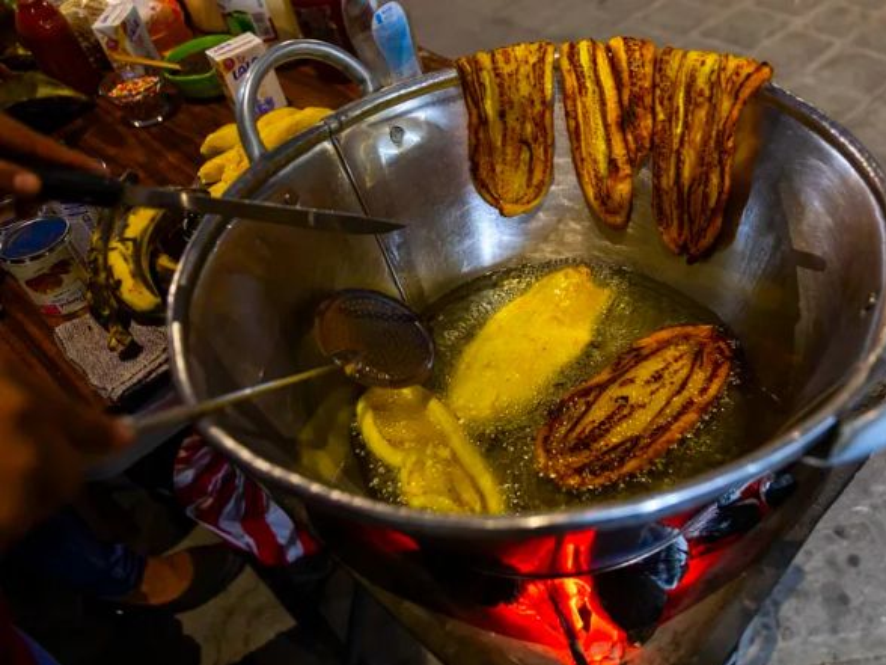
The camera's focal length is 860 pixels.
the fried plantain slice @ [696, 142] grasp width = 0.06 m
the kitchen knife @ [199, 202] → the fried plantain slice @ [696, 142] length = 0.38 m
